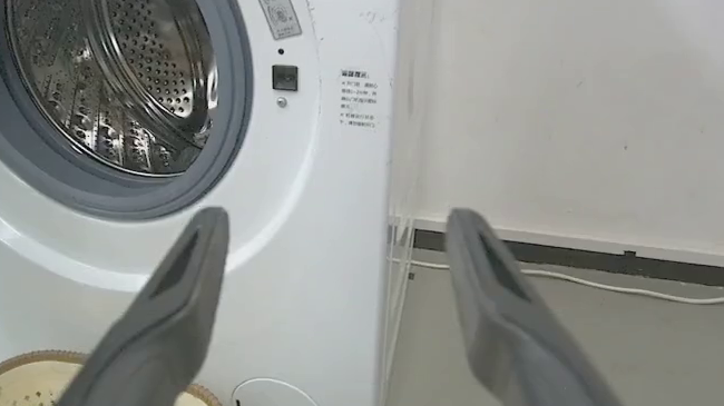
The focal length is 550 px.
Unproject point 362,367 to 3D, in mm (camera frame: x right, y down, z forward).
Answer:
(-1, 169, 569)

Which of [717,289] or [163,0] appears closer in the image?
[163,0]

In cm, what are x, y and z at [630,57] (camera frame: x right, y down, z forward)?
(42.3, -23.2, 89.0)

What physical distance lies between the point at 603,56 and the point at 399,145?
56.4 cm

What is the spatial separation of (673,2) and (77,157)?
2.843 feet

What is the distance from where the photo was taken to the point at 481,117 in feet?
3.21

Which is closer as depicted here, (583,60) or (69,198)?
(69,198)

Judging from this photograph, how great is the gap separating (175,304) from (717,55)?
39.26 inches

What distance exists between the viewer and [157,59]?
76.7 centimetres

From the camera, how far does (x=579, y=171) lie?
3.248ft

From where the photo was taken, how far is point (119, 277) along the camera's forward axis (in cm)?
59.7

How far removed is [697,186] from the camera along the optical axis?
0.96 meters

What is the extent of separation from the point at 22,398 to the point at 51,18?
45.5 cm

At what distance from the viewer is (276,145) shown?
49.4 cm

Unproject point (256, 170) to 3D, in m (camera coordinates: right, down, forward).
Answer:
(-0.100, -0.031, 0.510)

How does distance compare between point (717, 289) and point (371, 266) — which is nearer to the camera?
point (371, 266)

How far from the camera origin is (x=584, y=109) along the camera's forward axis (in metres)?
0.94

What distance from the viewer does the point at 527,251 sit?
1.07m

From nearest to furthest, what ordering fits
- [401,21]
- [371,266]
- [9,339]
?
[401,21]
[371,266]
[9,339]

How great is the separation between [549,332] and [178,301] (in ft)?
0.19

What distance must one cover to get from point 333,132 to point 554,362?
0.39 m

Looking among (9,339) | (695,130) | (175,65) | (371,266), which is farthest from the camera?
(695,130)

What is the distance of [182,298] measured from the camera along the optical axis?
0.287 feet
